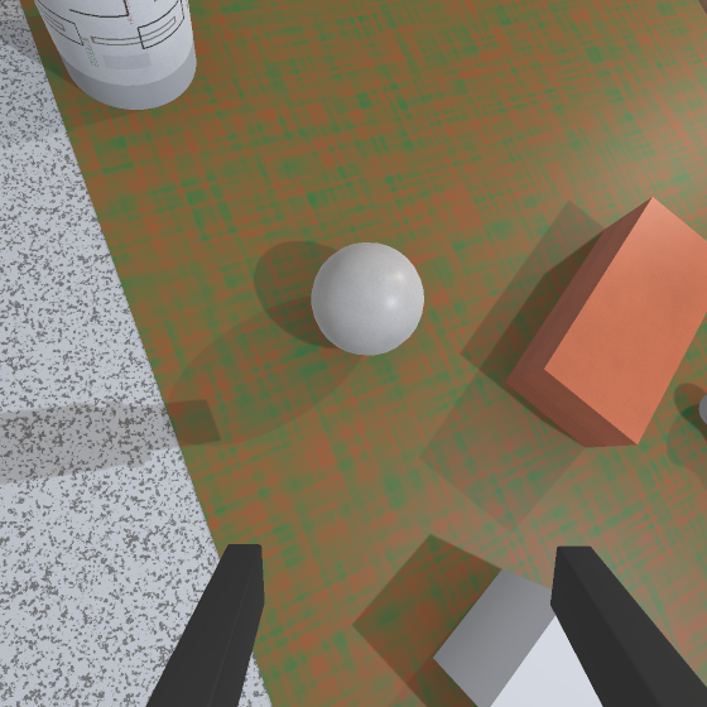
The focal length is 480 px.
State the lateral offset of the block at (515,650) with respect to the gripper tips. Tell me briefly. Probably 0.043 meters to the right.
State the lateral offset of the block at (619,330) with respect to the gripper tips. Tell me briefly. Probably 0.104 meters to the right.
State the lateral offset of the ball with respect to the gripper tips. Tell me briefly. Probably 0.007 meters to the left.
